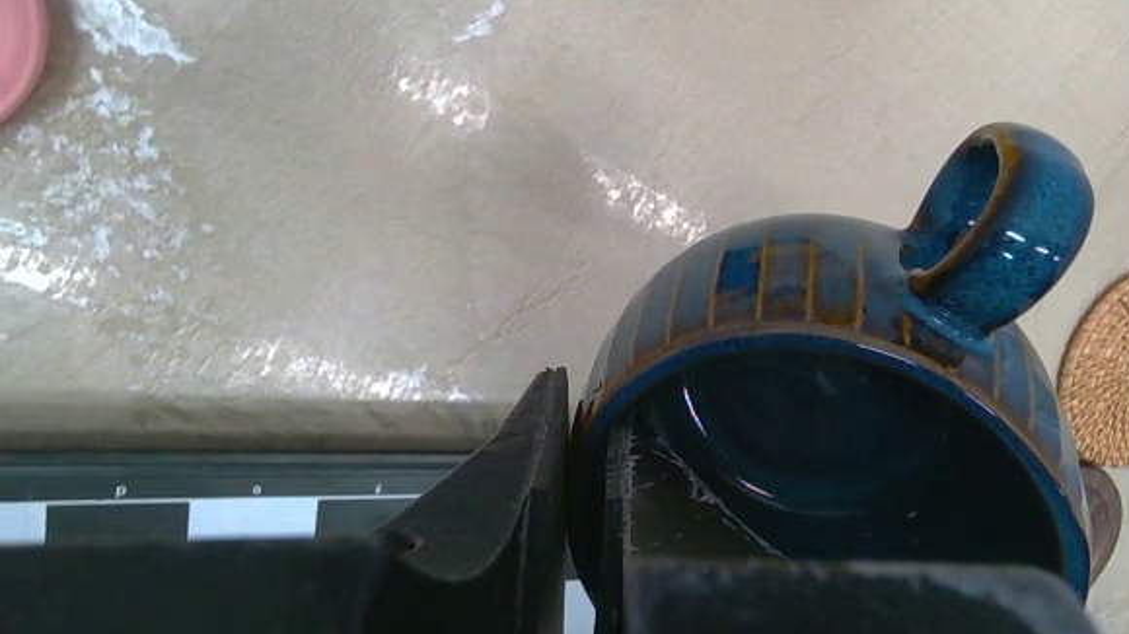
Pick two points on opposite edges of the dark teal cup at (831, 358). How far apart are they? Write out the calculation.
Real span ~ 6.6 cm
Edge pixels: (599, 357), (1039, 360)
Apparent span = sqrt((1039 - 599)**2 + (360 - 357)**2) = 440 px
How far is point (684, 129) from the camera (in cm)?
27.3
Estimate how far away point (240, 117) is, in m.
0.224
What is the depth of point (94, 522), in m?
0.216
